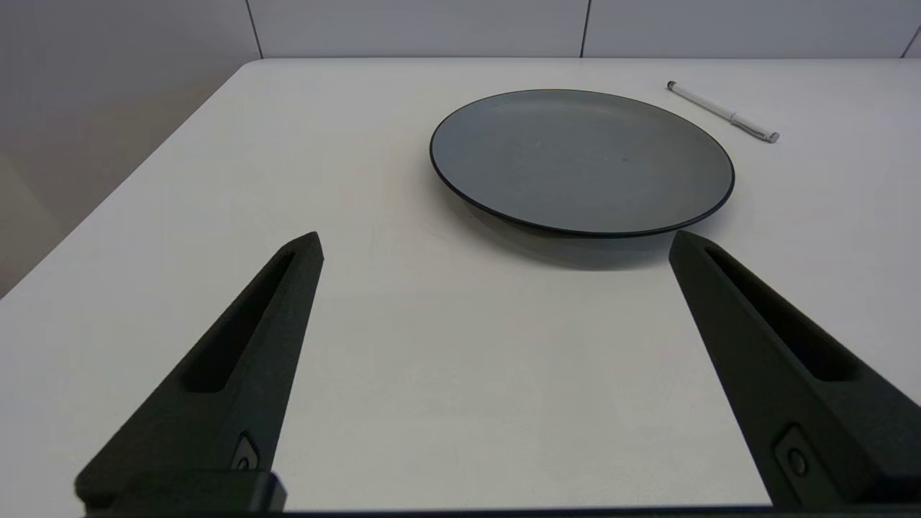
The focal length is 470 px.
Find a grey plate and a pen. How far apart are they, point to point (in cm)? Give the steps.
Grey plate: at (580, 162), depth: about 37.2 cm
Pen: at (768, 135), depth: about 41.3 cm
Gap across the image: about 18.3 cm
Depth gap = 41.3 - 37.2 = 4.1 cm
Total distance = sqrt(gap across the image^2 + depth gap^2) = sqrt(18.3^2 + 4.1^2) = 18.8 cm
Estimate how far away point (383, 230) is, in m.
0.319
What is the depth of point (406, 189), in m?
0.358
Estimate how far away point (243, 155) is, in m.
0.401
